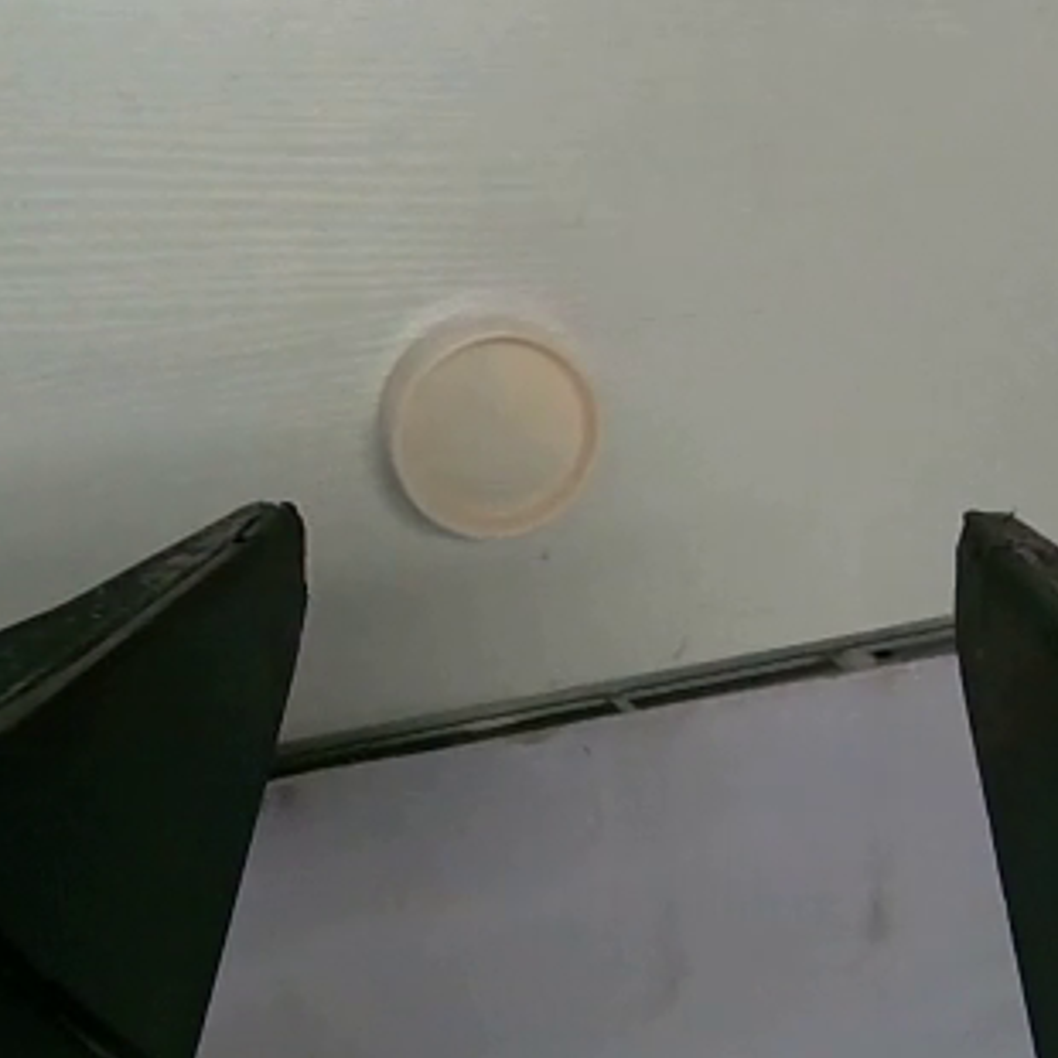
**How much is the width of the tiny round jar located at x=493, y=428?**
5 centimetres or so.

